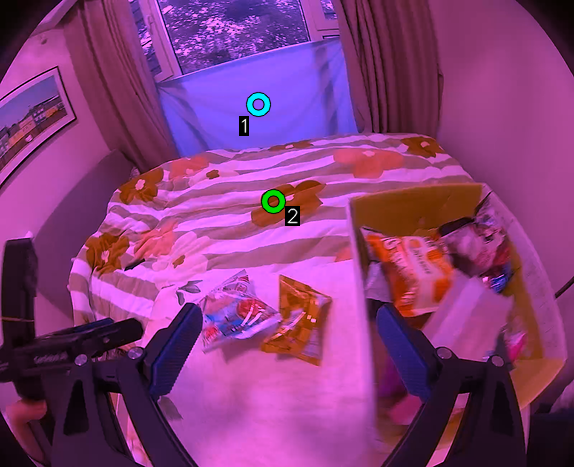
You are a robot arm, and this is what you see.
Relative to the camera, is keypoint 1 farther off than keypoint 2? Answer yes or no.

Yes.

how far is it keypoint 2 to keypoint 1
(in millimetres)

About 867mm.

